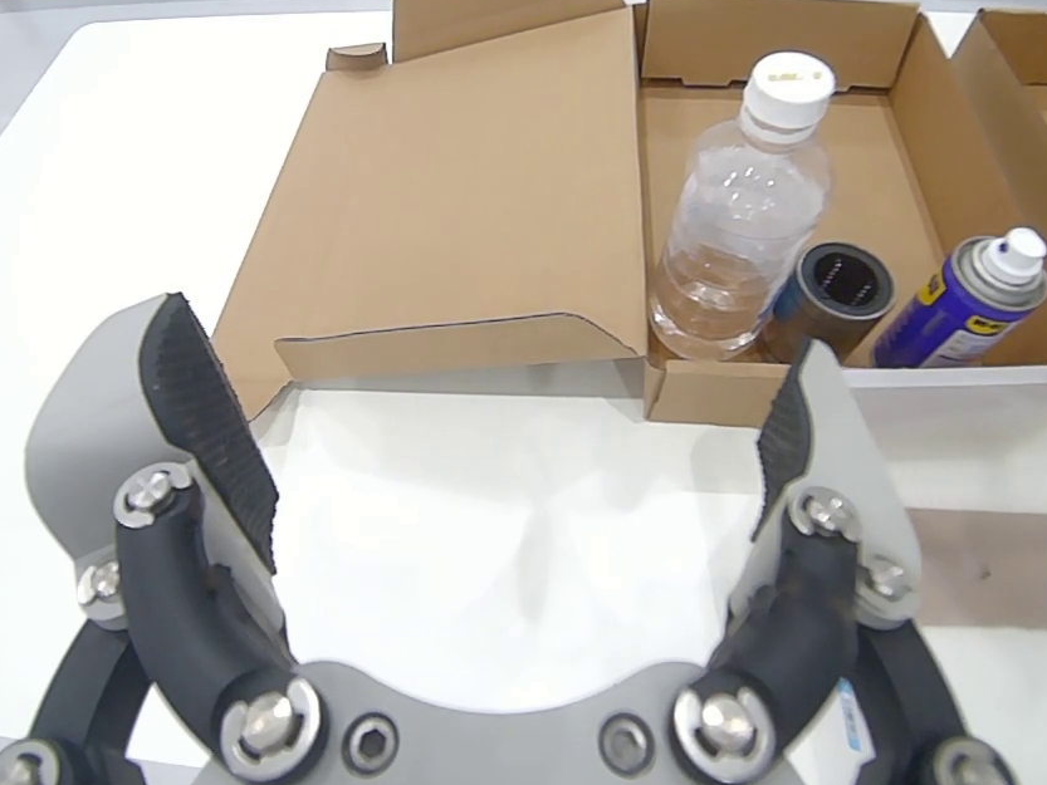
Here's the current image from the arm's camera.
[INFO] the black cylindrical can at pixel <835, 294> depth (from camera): 12.8 inches
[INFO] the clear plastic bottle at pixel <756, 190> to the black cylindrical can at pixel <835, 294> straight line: 4.2 inches
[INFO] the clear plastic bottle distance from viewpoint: 10.1 inches
